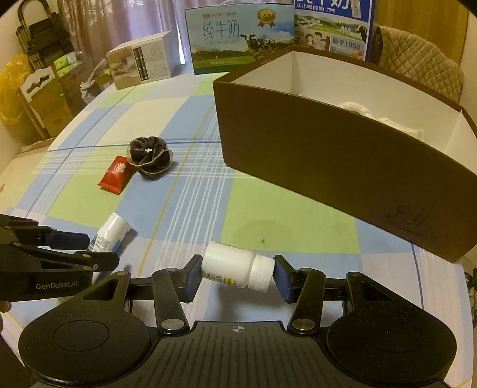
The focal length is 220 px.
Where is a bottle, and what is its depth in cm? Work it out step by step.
Pixel: (236, 266)
Endpoints: (203, 258), (272, 276)
Apparent size = √((272 − 203)² + (276 − 258)²) = 71 px
Real size ≈ 4.2 cm
Distance = focal length × real size / apparent size = 220 × 4.2 / 71 = 13.0 cm
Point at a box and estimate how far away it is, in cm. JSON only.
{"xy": [342, 166], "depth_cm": 19.6}
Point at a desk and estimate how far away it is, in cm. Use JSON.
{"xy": [283, 215], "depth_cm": 24.2}
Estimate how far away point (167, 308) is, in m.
0.066
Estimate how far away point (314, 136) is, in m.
0.190
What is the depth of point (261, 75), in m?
0.278
